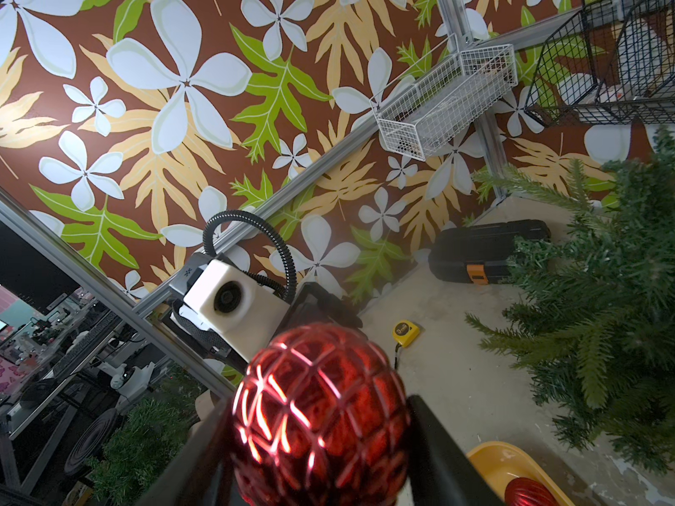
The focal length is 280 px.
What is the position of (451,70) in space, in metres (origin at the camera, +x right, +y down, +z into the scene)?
(0.280, -0.424, 0.730)

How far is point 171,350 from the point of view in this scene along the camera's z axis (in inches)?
27.88

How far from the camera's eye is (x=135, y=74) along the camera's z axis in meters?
0.523

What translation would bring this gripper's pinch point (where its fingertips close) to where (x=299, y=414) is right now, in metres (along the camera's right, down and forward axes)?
(-0.003, -0.014, -0.027)

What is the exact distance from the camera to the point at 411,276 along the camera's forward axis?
855 mm

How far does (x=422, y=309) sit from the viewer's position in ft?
2.468

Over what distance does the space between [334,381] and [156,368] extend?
1.539 meters

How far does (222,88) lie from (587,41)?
0.671 m

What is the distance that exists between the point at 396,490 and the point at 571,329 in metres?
0.275

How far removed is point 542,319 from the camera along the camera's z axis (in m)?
0.309

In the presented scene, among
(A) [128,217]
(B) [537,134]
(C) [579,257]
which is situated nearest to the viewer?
(C) [579,257]

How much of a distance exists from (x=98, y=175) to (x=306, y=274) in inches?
20.59

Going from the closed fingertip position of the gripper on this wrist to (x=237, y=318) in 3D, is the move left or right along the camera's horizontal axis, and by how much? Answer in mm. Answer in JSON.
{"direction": "left", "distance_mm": 58}

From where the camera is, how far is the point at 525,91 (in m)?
0.697

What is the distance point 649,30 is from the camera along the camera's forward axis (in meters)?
0.468

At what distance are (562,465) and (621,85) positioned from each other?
0.593 m

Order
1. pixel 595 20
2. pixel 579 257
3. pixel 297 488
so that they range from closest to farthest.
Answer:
pixel 297 488 → pixel 579 257 → pixel 595 20

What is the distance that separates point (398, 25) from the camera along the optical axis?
26.53 inches

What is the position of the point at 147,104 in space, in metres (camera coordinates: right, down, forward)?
(-0.387, -0.280, 0.545)

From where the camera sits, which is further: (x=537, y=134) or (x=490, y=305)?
(x=537, y=134)

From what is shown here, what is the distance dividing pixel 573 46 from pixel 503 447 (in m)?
0.660

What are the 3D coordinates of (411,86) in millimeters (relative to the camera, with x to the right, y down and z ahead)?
(180, -382, 714)

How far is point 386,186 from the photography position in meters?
0.804

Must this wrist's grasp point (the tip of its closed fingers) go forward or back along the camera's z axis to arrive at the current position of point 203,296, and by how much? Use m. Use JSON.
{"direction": "forward", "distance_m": 0.065}

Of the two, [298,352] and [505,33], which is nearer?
[298,352]

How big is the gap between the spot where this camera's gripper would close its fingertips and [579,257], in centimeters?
28.5

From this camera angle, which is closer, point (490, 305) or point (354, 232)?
point (490, 305)
